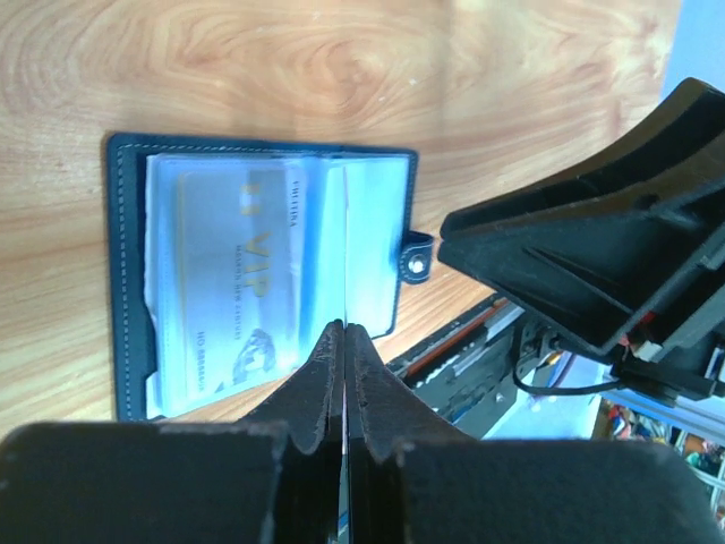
Prompt: check: width of the card holder < 6 inches?
Response: yep

Prompt: Can you tell how far the card holder is from the camera, in inches? Digits only.
Response: 6.5

